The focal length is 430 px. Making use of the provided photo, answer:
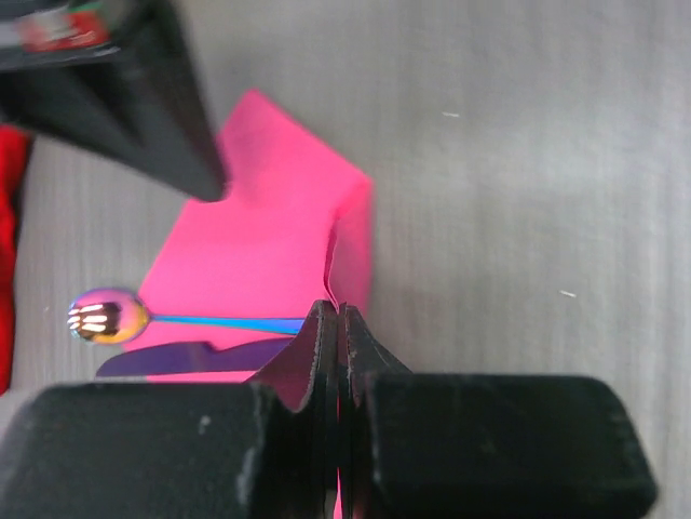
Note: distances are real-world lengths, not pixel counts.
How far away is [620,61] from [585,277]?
8.7 centimetres

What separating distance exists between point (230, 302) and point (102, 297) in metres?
0.091

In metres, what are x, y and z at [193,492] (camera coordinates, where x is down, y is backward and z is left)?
(0.016, -0.029, 0.010)

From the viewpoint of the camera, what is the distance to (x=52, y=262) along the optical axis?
1.104ft

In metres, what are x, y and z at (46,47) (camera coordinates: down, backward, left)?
(-0.057, -0.112, 0.080)

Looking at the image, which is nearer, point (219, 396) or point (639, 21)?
point (219, 396)

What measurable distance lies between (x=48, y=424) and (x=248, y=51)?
257 mm

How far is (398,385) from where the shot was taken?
1.37 inches

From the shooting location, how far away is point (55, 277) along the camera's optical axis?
335mm

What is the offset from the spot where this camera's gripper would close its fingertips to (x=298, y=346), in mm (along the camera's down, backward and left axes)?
(2, 46, 8)

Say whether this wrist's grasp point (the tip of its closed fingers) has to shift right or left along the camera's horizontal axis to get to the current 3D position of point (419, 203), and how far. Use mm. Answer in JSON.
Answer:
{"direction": "right", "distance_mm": 38}

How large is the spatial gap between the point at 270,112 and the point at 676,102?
0.617ft

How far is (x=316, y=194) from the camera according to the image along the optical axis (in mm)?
227

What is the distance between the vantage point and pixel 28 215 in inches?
13.81

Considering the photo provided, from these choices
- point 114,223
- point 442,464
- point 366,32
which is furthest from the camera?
point 114,223

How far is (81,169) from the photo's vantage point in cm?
31.9

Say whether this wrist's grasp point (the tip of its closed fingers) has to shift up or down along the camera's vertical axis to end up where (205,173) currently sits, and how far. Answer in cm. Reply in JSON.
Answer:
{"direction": "up", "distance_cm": 5.5}

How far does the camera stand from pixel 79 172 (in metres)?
0.320

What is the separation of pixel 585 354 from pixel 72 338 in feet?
1.140

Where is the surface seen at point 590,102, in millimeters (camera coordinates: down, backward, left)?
(-65, -171, -99)

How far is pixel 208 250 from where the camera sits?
262mm

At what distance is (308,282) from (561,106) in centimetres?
14.5

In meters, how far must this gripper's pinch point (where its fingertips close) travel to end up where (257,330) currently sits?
0.109

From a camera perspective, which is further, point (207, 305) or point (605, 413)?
point (207, 305)

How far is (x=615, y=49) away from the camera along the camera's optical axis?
16.7 centimetres

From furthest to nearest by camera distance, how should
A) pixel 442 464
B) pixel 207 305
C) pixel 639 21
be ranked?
pixel 207 305 > pixel 639 21 > pixel 442 464
